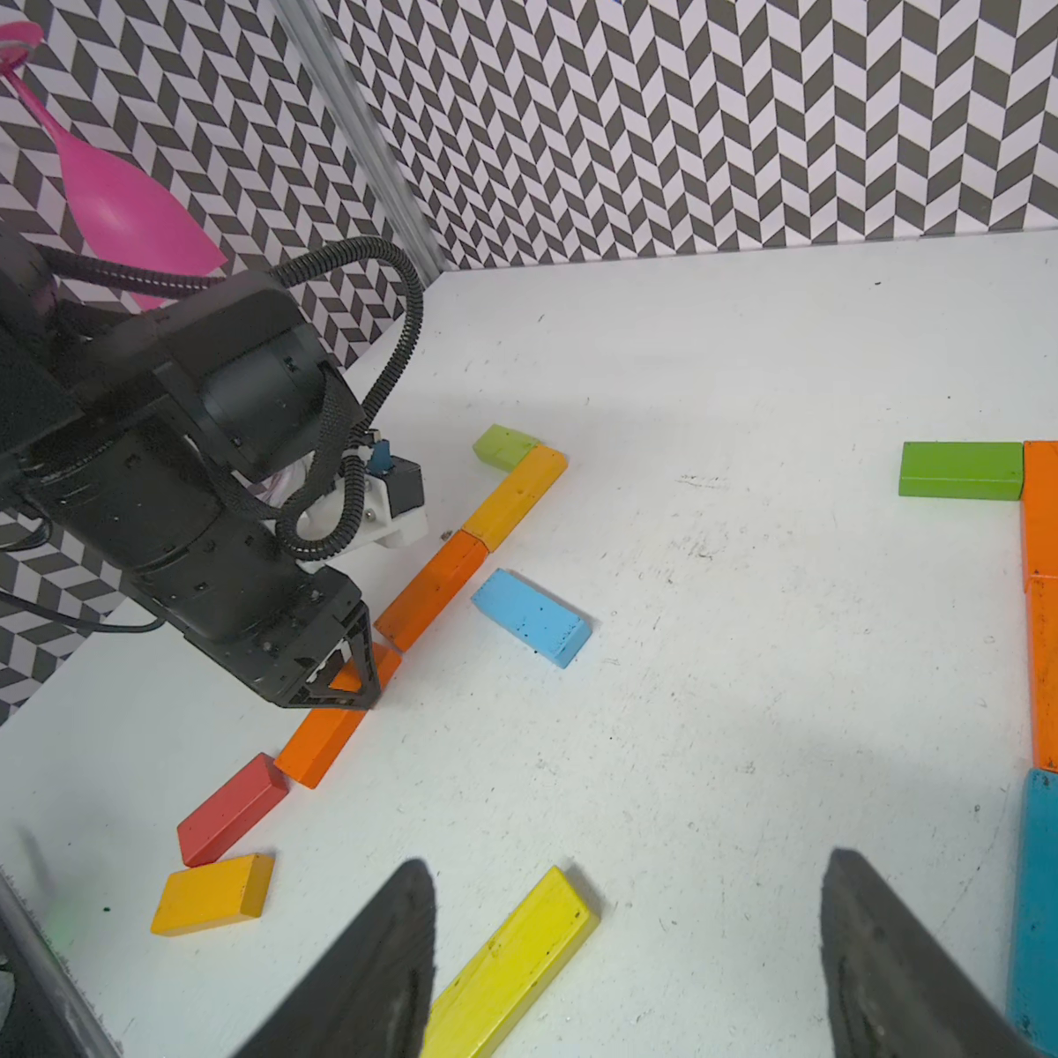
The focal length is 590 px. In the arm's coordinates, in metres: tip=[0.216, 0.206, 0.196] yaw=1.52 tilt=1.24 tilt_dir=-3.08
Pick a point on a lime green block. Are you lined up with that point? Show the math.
Lime green block: at (505, 443)
Going straight down, the gripper lands at: (754, 1038)
Offset right in the picture: about -0.132 m
Offset up in the picture: about 0.366 m
Picture right, in the arm's axes = (cos(yaw), sin(yaw)) = (cos(1.52), sin(1.52)) = (0.051, 0.999)
Picture up, in the arm's axes = (-sin(yaw), cos(yaw)) = (-0.999, 0.051)
Move = offset right * picture right + offset up * picture up = -0.132 * (0.051, 0.999) + 0.366 * (-0.999, 0.051) = (-0.372, -0.113) m
Goal = tip + move = (0.216, 0.206) + (-0.372, -0.113) = (-0.156, 0.093) m
Length of the move = sqrt((-0.372)^2 + (-0.113)^2) = 0.389 m
Lined up (within 0.02 m)? 0.389 >= 0.02, so no
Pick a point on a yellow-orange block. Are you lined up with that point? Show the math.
Yellow-orange block: at (214, 892)
Going straight down, the gripper lands at: (754, 1038)
Offset right in the picture: about -0.275 m
Offset up in the picture: about 0.063 m
Picture right, in the arm's axes = (cos(yaw), sin(yaw)) = (cos(1.52), sin(1.52)) = (0.051, 0.999)
Picture up, in the arm's axes = (-sin(yaw), cos(yaw)) = (-0.999, 0.051)
Move = offset right * picture right + offset up * picture up = -0.275 * (0.051, 0.999) + 0.063 * (-0.999, 0.051) = (-0.077, -0.272) m
Goal = tip + move = (0.216, 0.206) + (-0.077, -0.272) = (0.139, -0.066) m
Length of the move = sqrt((-0.077)^2 + (-0.272)^2) = 0.283 m
Lined up (within 0.02 m)? 0.283 >= 0.02, so no
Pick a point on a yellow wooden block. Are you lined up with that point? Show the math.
Yellow wooden block: at (510, 954)
Going straight down, the gripper lands at: (754, 1038)
Offset right in the picture: about -0.097 m
Offset up in the picture: about 0.028 m
Picture right, in the arm's axes = (cos(yaw), sin(yaw)) = (cos(1.52), sin(1.52)) = (0.051, 0.999)
Picture up, in the arm's axes = (-sin(yaw), cos(yaw)) = (-0.999, 0.051)
Move = offset right * picture right + offset up * picture up = -0.097 * (0.051, 0.999) + 0.028 * (-0.999, 0.051) = (-0.033, -0.095) m
Goal = tip + move = (0.216, 0.206) + (-0.033, -0.095) = (0.183, 0.111) m
Length of the move = sqrt((-0.033)^2 + (-0.095)^2) = 0.101 m
Lined up (within 0.02 m)? 0.101 >= 0.02, so no
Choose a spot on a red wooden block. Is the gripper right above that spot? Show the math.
Red wooden block: at (232, 808)
Going straight down, the gripper lands at: (754, 1038)
Offset right in the picture: about -0.282 m
Offset up in the picture: about 0.105 m
Picture right, in the arm's axes = (cos(yaw), sin(yaw)) = (cos(1.52), sin(1.52)) = (0.051, 0.999)
Picture up, in the arm's axes = (-sin(yaw), cos(yaw)) = (-0.999, 0.051)
Move = offset right * picture right + offset up * picture up = -0.282 * (0.051, 0.999) + 0.105 * (-0.999, 0.051) = (-0.119, -0.276) m
Goal = tip + move = (0.216, 0.206) + (-0.119, -0.276) = (0.097, -0.070) m
Length of the move = sqrt((-0.119)^2 + (-0.276)^2) = 0.301 m
Lined up (within 0.02 m)? 0.301 >= 0.02, so no
